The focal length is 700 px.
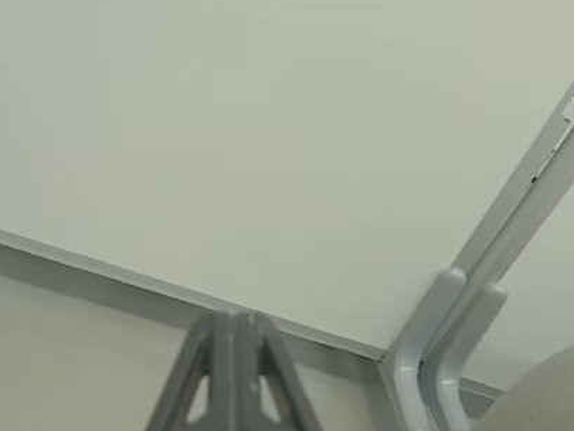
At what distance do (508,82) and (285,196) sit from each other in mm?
282

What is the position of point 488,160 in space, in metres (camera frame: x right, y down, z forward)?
(0.241, -0.063, 0.884)

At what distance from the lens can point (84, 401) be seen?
0.764 meters

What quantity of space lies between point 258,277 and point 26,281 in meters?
0.312

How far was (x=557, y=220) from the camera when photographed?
932 mm

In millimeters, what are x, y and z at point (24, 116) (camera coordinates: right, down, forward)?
(-296, -112, 781)

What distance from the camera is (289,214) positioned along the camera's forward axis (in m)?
0.881

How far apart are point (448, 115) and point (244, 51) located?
25.1 cm

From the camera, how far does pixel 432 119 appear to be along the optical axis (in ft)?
2.787

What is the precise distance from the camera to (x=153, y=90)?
788mm

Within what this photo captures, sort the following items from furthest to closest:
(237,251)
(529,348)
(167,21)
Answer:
(529,348) > (237,251) > (167,21)

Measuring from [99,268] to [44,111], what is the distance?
21.4 centimetres

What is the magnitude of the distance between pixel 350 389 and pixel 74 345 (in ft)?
1.345

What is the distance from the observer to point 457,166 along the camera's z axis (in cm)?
88.2

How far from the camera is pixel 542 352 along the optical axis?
103.2 cm

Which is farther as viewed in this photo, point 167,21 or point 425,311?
point 425,311

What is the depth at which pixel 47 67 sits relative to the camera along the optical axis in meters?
0.759

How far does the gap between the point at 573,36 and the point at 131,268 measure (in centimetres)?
58.1

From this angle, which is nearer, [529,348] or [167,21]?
[167,21]

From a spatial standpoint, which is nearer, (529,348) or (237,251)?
(237,251)

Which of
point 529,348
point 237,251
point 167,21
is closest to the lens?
point 167,21

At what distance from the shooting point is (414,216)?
906 millimetres

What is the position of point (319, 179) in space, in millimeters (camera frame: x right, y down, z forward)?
(39, -42, 864)
